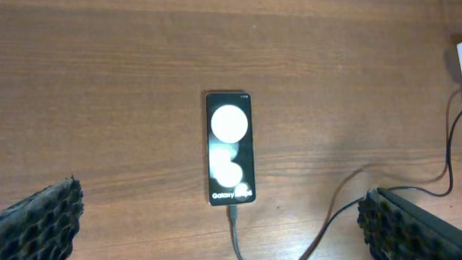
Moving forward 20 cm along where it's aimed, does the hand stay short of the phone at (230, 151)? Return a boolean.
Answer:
true
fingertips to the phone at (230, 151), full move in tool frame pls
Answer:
0.4 cm to the right, 20.5 cm down, 30.0 cm forward
